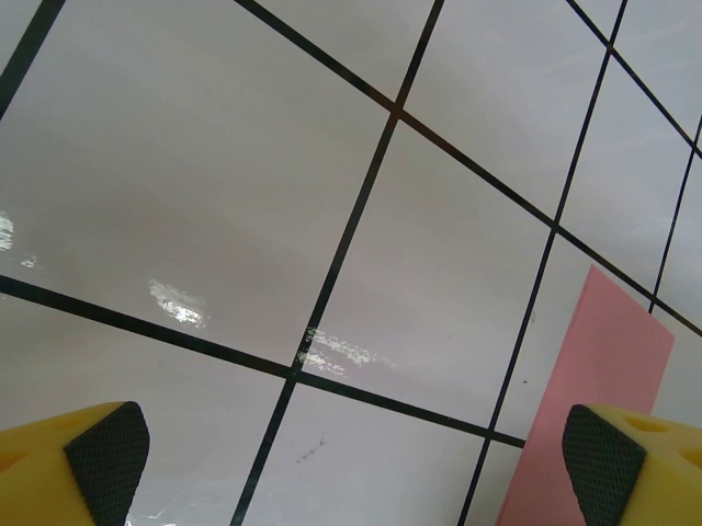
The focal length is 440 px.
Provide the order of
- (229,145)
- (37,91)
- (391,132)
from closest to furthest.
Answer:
1. (37,91)
2. (229,145)
3. (391,132)

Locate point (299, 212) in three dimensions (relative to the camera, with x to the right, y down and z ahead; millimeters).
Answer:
(-16, -17, 141)

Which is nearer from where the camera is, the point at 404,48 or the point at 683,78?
the point at 404,48

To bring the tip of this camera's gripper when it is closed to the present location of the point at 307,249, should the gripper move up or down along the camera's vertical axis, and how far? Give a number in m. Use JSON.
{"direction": "up", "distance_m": 0.040}

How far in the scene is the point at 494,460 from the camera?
191 millimetres

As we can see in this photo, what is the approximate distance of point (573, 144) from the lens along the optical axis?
20.8 centimetres

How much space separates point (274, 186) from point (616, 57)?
0.658 ft

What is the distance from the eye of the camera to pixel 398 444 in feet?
0.54

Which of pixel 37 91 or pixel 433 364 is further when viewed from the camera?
pixel 433 364

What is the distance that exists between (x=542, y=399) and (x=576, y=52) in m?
0.17

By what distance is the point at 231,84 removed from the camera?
0.13 metres

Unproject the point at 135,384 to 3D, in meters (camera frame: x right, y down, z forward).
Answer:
(-0.059, 0.033, 0.120)

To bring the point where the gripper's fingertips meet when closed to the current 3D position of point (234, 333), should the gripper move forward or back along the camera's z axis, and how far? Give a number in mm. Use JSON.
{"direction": "forward", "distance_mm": 39}

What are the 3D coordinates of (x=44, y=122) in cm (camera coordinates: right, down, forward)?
(-7.6, -3.6, 10.7)

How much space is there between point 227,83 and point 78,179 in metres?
0.05

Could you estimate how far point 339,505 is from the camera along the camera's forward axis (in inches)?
6.05

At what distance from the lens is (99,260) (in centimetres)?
11.4

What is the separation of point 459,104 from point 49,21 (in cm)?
13.5

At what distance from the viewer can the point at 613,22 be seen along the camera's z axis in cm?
21.9

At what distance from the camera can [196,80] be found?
124 mm

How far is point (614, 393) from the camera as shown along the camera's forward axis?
235 millimetres

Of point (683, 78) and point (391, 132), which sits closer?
point (391, 132)

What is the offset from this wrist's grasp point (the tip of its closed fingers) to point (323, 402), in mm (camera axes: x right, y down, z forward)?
(-10, 13, 55)

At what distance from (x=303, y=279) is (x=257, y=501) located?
0.239 ft

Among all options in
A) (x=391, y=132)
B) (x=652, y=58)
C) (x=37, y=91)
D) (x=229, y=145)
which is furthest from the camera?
(x=652, y=58)

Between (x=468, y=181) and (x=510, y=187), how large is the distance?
0.03 m

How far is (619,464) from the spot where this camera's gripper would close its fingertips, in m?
0.05
